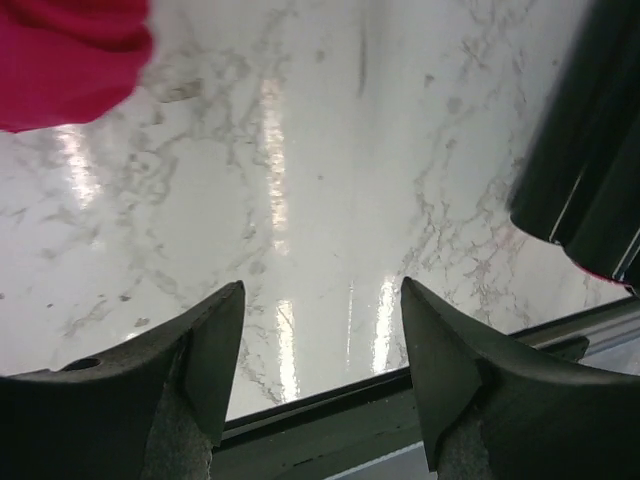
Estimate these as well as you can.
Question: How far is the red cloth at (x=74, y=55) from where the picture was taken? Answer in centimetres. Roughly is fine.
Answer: about 15 centimetres

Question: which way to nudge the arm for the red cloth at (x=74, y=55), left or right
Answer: left

